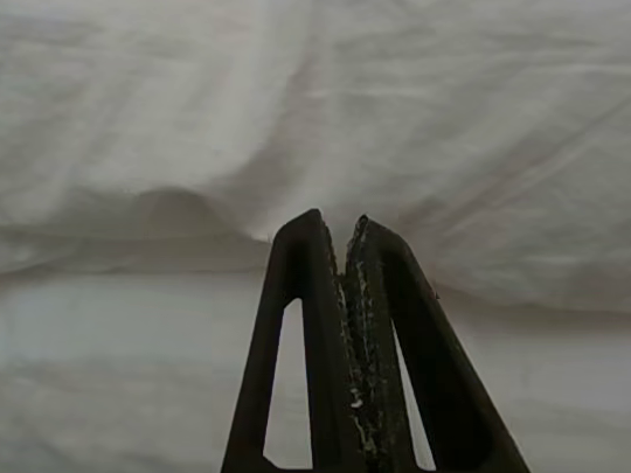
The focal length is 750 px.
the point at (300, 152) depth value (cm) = 32.4
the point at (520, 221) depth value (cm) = 30.9
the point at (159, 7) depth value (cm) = 32.2
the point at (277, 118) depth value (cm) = 31.8
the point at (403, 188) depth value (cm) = 30.8
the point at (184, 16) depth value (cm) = 32.3
